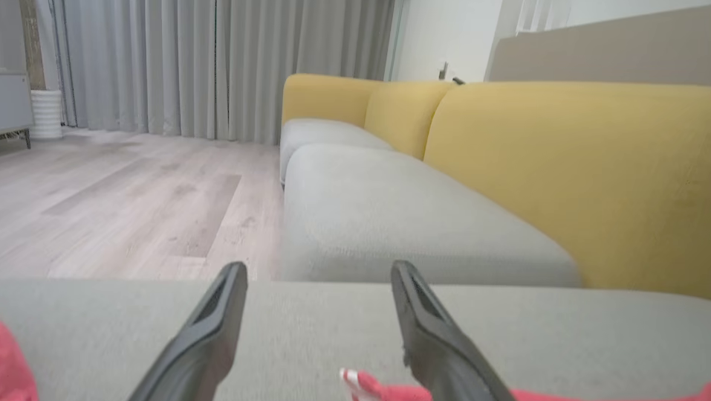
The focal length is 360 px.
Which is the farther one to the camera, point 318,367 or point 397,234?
point 397,234

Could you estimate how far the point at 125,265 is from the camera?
3.423 feet

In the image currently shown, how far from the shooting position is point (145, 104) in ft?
10.61

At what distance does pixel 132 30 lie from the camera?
305.8 cm

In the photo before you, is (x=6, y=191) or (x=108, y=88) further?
(x=108, y=88)

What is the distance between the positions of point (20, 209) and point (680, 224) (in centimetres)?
201.0

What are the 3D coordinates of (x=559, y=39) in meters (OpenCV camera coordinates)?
(0.716, -0.564, 1.415)

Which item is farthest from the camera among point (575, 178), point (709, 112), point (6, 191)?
point (6, 191)

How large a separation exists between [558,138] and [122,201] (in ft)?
5.46

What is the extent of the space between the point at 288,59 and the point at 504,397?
11.928 feet

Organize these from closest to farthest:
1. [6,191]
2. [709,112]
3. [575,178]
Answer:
[709,112]
[575,178]
[6,191]

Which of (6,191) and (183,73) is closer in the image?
(6,191)

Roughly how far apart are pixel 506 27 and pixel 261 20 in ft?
7.34

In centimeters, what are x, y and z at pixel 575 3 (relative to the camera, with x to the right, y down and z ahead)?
(92.2, -82.6, 169.4)

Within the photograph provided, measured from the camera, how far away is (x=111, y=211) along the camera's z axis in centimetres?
142.2

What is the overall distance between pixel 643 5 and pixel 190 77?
3.13 metres

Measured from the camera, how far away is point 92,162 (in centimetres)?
211.5

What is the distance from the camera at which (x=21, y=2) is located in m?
2.31

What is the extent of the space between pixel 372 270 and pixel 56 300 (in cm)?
44.3

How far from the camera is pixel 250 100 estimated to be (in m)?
3.42

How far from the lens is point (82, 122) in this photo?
3.14 metres

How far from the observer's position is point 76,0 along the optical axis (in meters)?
2.91

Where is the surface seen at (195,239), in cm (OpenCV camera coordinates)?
(-59.5, 14.4, 129.6)
